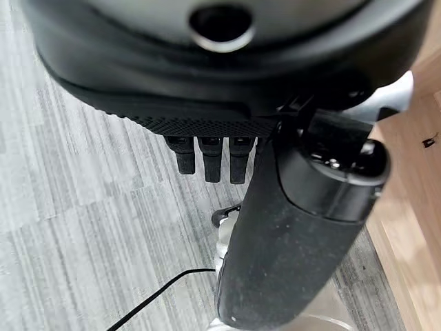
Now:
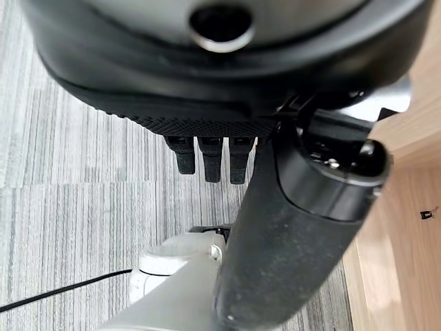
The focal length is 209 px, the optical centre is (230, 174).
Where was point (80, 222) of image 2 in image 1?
[116, 232]
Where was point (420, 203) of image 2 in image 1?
[421, 133]
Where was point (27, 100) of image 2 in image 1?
[32, 137]
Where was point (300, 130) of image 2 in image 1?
on the gripper
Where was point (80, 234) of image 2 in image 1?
[120, 242]
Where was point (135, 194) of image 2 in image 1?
[155, 196]
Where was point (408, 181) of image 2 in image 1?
[405, 115]
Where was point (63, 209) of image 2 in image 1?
[98, 225]
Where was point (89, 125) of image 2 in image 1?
[94, 145]
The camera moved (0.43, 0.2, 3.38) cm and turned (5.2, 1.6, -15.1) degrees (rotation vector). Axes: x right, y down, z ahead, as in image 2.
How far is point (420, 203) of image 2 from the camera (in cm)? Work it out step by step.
Match in image 1: (421, 133)
Lens distortion: small
Without the rotation = (421, 133) rotated by (-5.2, -1.6, 15.1) degrees = (412, 202)
Shift in x = 412 - 420 = -8 px, too small to triangulate
Depth by eye ~ 58.8 cm
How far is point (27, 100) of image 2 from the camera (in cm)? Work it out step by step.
Match in image 1: (32, 137)
Lens distortion: small
Without the rotation = (32, 137) rotated by (-5.2, -1.6, 15.1) degrees = (40, 104)
Shift in x = 40 - 27 = 13 px
Pixels from centre = 40 - 230 = -190 px
Depth = (focal length * move right - pixels from centre * move ahead) / shift = (209 * 0.43 - (-190) * 3.38) / 13 = (89.87 - (-642.2)) / 13 = 732.07 / 13 = 56.3 cm
